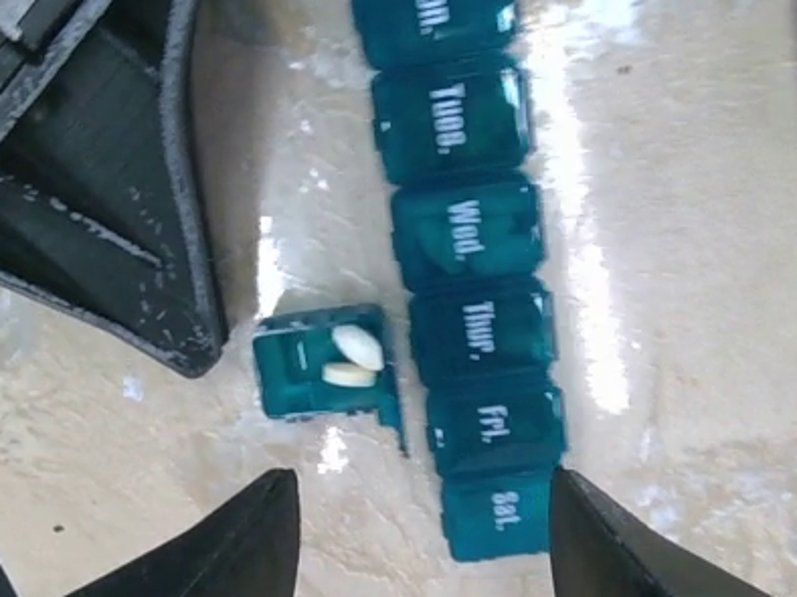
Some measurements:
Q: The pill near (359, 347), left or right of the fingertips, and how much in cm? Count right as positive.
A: -1.9
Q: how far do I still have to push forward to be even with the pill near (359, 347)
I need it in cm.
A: 7.5
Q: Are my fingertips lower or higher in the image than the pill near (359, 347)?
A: lower
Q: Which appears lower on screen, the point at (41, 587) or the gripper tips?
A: the point at (41, 587)
